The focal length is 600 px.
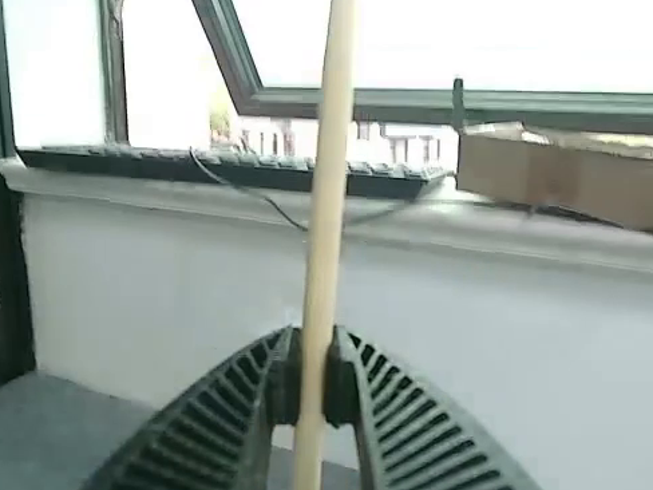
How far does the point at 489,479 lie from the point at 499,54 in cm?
59.0

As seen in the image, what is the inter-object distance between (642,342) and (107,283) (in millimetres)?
557

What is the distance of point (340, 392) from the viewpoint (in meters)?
0.12

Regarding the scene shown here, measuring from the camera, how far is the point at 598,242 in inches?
16.52

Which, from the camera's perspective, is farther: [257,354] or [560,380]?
[560,380]

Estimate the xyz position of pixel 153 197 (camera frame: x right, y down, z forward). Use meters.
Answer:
(-0.181, -0.050, 0.639)

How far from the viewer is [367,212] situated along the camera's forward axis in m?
0.50

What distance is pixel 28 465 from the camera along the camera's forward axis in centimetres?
63.4

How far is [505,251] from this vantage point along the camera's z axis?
45.4 cm

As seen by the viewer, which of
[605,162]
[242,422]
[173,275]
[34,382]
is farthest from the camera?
[34,382]

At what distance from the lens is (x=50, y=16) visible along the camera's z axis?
2.539 ft

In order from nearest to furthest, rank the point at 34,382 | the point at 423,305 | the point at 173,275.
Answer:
the point at 423,305 < the point at 173,275 < the point at 34,382

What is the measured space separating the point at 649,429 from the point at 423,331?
0.18 meters

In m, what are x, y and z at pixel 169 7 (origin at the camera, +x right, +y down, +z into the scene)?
(-0.230, -0.348, 0.885)

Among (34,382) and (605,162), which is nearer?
(605,162)

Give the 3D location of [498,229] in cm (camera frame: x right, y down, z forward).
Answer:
(13.0, -1.2, 45.2)

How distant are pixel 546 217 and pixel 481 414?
6.75 inches

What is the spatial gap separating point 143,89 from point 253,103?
21.9 cm

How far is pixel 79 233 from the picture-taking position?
71.8cm

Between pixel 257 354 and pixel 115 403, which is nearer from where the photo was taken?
pixel 257 354

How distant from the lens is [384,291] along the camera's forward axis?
51.9cm

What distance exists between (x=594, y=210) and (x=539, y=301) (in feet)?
0.26

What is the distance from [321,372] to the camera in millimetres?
127
